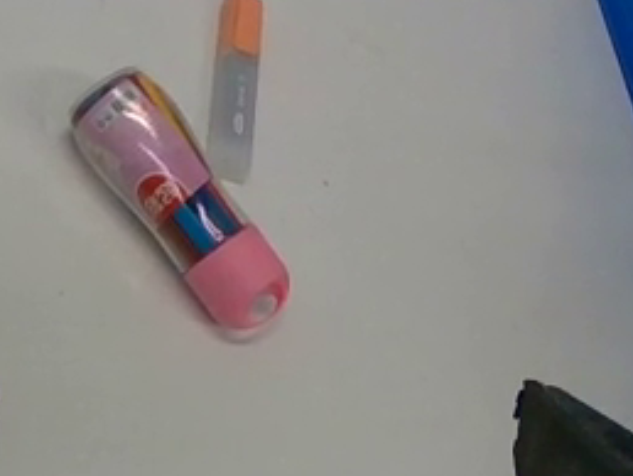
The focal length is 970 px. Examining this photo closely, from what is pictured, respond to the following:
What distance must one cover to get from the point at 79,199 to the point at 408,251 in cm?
19.2

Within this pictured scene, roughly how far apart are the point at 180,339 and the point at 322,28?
0.232m

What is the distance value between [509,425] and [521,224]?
13.6cm

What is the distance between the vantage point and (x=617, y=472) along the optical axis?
0.102m

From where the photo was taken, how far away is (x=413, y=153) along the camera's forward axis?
0.587m

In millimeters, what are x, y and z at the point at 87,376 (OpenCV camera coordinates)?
(-102, 62, 421)

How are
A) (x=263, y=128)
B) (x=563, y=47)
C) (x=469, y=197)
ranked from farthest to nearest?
(x=563, y=47) → (x=469, y=197) → (x=263, y=128)

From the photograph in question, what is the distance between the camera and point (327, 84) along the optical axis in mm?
573

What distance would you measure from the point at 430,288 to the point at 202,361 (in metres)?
0.154

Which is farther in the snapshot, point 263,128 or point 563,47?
point 563,47

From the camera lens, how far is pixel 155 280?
0.459m

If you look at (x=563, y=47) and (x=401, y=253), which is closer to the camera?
(x=401, y=253)

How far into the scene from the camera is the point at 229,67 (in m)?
0.525

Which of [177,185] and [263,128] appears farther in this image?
[263,128]

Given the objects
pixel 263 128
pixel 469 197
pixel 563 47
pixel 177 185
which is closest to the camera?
pixel 177 185

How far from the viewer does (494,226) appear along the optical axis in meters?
0.596

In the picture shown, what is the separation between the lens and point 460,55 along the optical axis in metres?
0.647

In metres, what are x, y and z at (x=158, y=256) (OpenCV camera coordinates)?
(-0.077, 0.009, 0.466)

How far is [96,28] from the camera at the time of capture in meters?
0.504

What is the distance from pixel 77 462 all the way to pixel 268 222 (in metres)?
0.167

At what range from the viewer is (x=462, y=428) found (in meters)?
0.518

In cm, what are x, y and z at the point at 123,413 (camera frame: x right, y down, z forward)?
(-8.6, 7.8, 42.3)

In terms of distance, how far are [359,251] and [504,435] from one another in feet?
0.425
